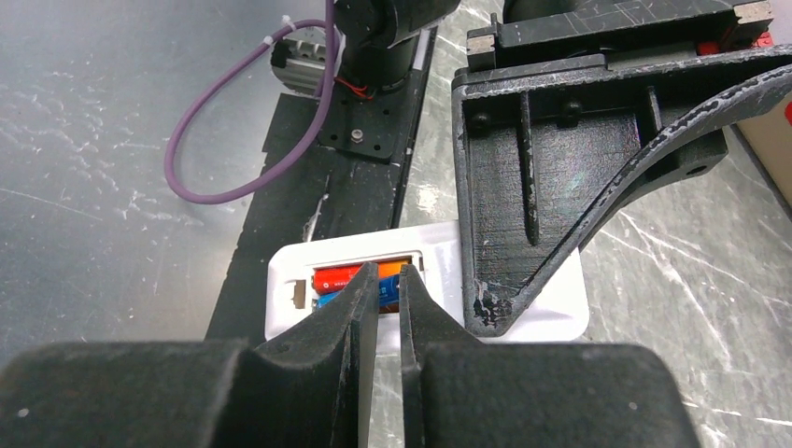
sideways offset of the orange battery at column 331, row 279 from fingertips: 23 millimeters to the left
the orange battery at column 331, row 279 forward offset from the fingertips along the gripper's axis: 5 millimeters
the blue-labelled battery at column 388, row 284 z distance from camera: 153 millimeters
